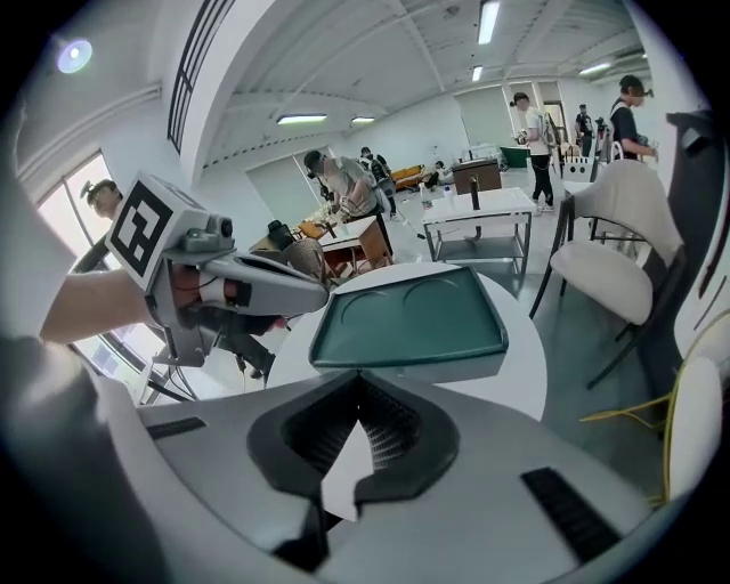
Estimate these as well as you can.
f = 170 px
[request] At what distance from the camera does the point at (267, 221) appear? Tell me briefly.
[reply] Somewhere near 337.6 cm.
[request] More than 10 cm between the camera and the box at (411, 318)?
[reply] Yes.
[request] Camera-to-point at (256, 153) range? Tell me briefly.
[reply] 287.3 cm, roughly.
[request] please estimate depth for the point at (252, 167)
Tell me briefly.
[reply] It's about 289.8 cm away.
